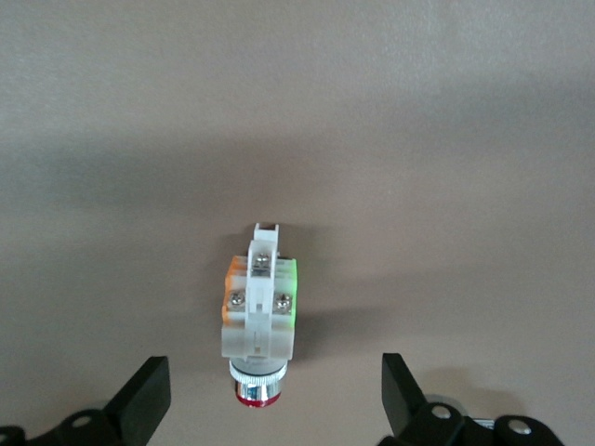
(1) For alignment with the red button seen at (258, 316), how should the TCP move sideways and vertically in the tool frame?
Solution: About 0.3 in left and 1.1 in up.
